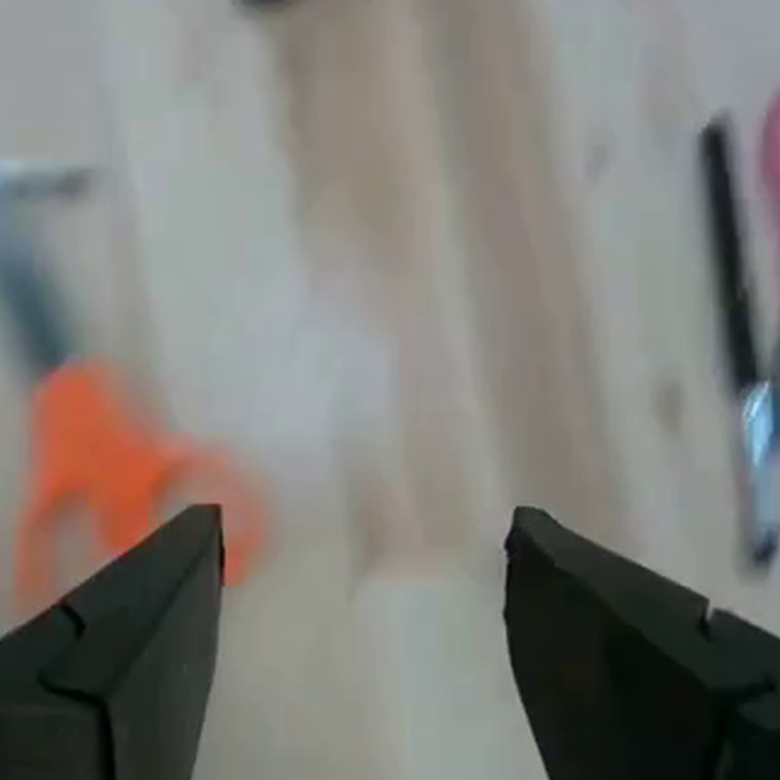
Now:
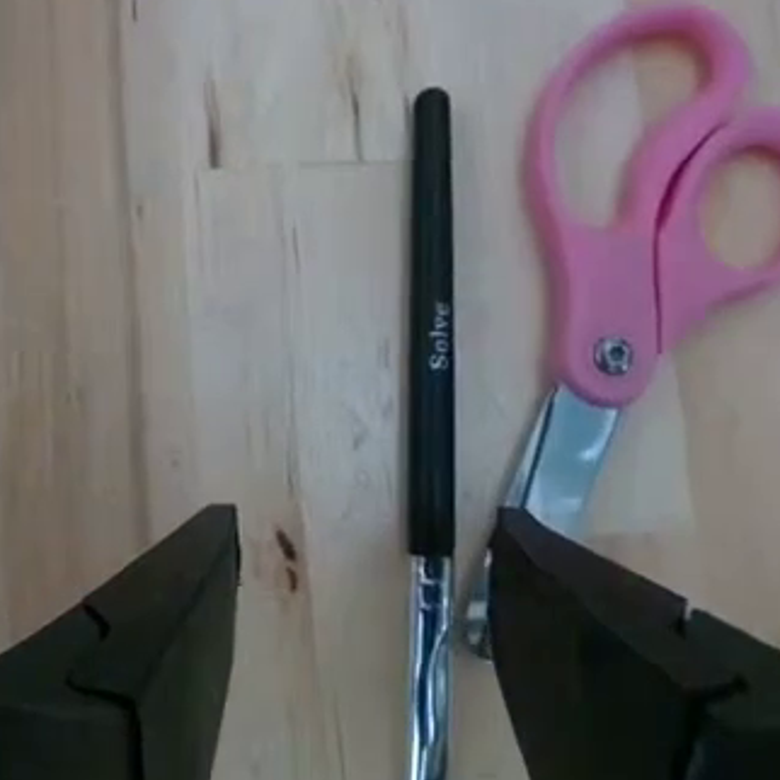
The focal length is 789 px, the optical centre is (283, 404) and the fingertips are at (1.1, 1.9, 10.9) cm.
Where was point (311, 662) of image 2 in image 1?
[690, 460]
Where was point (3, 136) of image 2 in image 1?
[479, 173]
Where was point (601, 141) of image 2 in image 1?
out of view
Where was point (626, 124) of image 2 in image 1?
out of view
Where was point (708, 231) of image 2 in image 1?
out of view
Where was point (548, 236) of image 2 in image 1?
out of view
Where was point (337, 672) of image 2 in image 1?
[705, 461]
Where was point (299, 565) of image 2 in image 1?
[677, 404]
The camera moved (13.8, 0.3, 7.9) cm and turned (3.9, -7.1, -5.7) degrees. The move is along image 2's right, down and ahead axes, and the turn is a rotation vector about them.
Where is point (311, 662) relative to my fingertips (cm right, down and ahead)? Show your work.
In image 1: (690, 460)
Lens distortion: small
Corrected for the turn = (690, 460) rotated by (-3.9, 7.1, 5.7) degrees = (816, 570)
Disparity in x = 816 - 311 = 505 px
Pixels from centre = 816 - 283 = 533 px
Depth = (focal length * move right - pixels from centre * move ahead) / disparity = (789 * 13.8 - 533 * 7.9) / 505 = (10888.2 - 4210.7) / 505 = 6677.5 / 505 = 13.2 cm
Right of the camera = (x - centre x) * depth / focal length = (311 - 283) * 13.2 / 789 = 0.5 cm
Down from the camera = (y - centre y) * depth / focal length = (662 - 404) * 13.2 / 789 = 4.3 cm
From the fingertips = (right, down, depth) - fingertips = (0.5, 4.3, 13.2) - (1.1, 1.9, 10.9) = (-0.6, 2.4, 2.3) cm
Is that point where the fingertips would close? no
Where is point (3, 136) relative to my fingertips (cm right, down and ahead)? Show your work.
In image 1: (479, 173)
Lens distortion: small
Corrected for the turn = (479, 173) rotated by (-3.9, 7.1, 5.7) degrees = (602, 248)
Disparity in x = 602 - 3 = 599 px
Pixels from centre = 602 - 283 = 319 px
Depth = (focal length * move right - pixels from centre * move ahead) / disparity = (789 * 13.8 - 319 * 7.9) / 599 = (10888.2 - 2520.1) / 599 = 8368.1 / 599 = 14.0 cm
Right of the camera = (x - centre x) * depth / focal length = (3 - 283) * 14.0 / 789 = -5.0 cm
Down from the camera = (y - centre y) * depth / focal length = (136 - 404) * 14.0 / 789 = -4.8 cm
From the fingertips = (right, down, depth) - fingertips = (-5.0, -4.8, 14.0) - (1.1, 1.9, 10.9) = (-6.1, -6.7, 3.1) cm
Is that point where the fingertips would close? no
